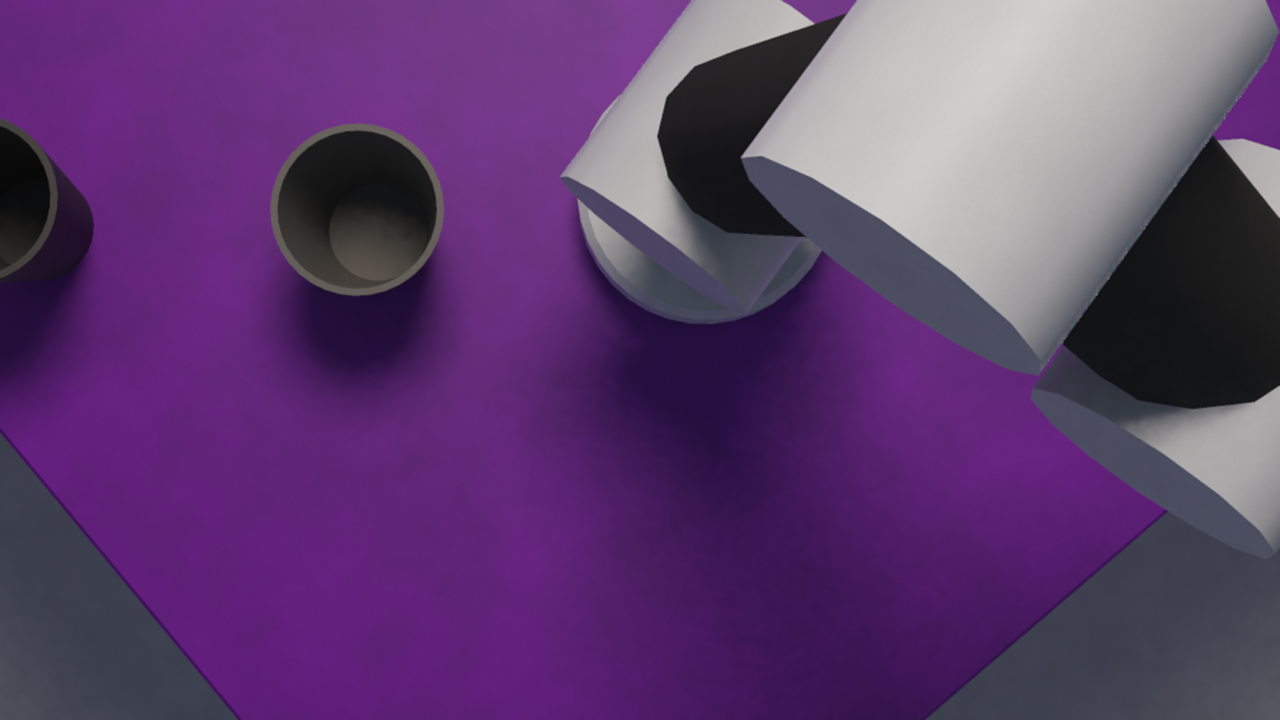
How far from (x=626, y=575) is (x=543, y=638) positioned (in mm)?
49

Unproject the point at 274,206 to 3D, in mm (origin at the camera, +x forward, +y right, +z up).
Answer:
(853, -158, 66)

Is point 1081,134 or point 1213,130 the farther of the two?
point 1213,130

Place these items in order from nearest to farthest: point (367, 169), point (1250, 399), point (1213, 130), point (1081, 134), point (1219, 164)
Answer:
point (1081, 134) → point (1213, 130) → point (1219, 164) → point (1250, 399) → point (367, 169)

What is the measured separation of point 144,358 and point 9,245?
83 millimetres

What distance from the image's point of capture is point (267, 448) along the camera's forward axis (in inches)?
36.86

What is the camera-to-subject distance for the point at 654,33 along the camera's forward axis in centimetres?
95.1

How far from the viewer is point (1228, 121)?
3.138 ft

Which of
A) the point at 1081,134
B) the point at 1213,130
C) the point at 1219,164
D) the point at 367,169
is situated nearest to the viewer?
the point at 1081,134

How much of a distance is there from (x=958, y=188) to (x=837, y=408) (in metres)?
0.499

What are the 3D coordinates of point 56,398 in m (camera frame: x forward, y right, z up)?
(0.935, -0.277, -0.018)

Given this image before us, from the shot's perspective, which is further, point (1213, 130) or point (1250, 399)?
point (1250, 399)

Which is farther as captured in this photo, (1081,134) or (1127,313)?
(1127,313)

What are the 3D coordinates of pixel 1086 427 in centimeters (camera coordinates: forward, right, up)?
(63.1, 14.3, -2.2)

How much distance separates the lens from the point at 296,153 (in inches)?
33.63

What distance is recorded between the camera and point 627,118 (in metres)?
0.759

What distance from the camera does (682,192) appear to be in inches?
28.86

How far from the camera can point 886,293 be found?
0.530 metres

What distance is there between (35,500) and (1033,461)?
45.62 inches

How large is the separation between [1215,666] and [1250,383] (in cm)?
134.8

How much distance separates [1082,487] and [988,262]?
0.519 meters

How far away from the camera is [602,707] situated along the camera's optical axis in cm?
93.4

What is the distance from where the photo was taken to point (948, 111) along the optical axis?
1.481ft
